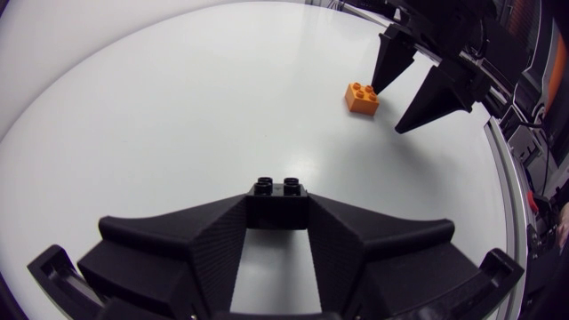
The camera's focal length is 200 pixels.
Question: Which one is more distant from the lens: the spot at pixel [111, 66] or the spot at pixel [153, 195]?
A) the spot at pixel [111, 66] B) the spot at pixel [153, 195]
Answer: A

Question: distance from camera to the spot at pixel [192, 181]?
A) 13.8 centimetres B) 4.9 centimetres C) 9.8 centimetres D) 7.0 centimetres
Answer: A

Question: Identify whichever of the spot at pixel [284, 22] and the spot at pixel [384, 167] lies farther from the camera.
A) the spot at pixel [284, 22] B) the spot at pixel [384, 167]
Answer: A

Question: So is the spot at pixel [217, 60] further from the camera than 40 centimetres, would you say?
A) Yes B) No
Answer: B

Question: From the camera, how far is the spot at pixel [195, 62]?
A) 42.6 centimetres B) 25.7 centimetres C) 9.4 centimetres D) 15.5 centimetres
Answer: B

